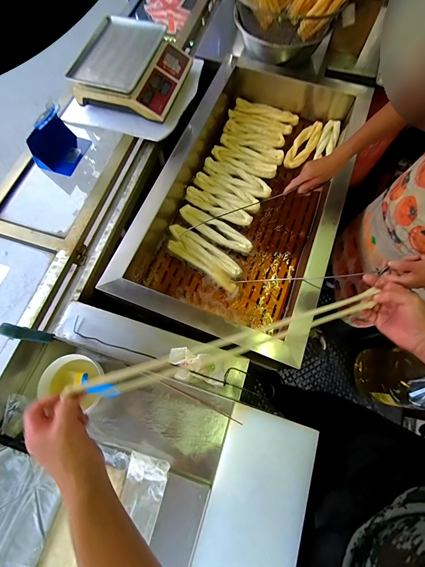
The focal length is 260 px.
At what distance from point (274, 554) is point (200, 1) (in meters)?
1.976

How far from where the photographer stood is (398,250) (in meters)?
0.645

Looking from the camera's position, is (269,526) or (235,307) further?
(235,307)

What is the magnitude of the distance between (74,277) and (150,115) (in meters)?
0.572

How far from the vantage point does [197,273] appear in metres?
0.835

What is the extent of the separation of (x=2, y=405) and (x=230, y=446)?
50.5 centimetres

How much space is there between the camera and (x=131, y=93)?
813 mm

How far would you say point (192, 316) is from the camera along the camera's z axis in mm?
647

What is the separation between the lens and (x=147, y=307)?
2.174 feet

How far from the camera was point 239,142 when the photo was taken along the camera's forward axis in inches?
38.30

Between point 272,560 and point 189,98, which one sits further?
point 189,98

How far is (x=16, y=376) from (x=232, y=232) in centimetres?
68.7

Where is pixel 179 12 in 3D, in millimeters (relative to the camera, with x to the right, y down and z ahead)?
(-172, -1393, 1321)

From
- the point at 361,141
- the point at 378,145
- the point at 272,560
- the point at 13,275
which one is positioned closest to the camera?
the point at 272,560

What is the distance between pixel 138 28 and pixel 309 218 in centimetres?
86.5

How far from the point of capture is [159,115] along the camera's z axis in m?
0.848

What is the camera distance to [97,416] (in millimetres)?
600

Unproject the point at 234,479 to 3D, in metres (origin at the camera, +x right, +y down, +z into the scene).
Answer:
(0.045, 0.399, 0.522)

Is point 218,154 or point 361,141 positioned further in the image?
point 218,154

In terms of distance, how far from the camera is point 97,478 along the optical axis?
324mm

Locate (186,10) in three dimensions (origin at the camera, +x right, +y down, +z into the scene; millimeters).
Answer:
(-133, -1392, 1310)

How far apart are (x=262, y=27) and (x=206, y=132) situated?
37.3cm

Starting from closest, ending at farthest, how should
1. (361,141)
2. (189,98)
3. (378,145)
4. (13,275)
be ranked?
(361,141) → (13,275) → (189,98) → (378,145)
